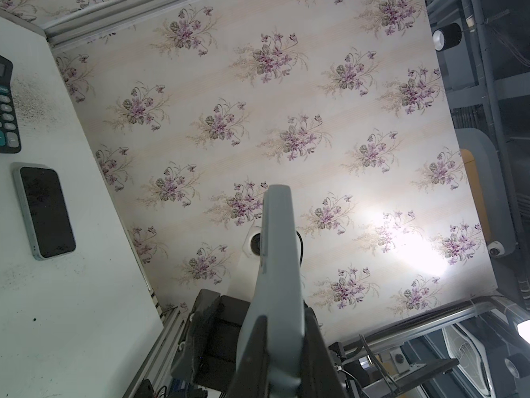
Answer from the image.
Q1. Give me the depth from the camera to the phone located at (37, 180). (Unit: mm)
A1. It's 455 mm away.

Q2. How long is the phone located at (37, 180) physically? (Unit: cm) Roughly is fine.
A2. Somewhere around 15 cm.

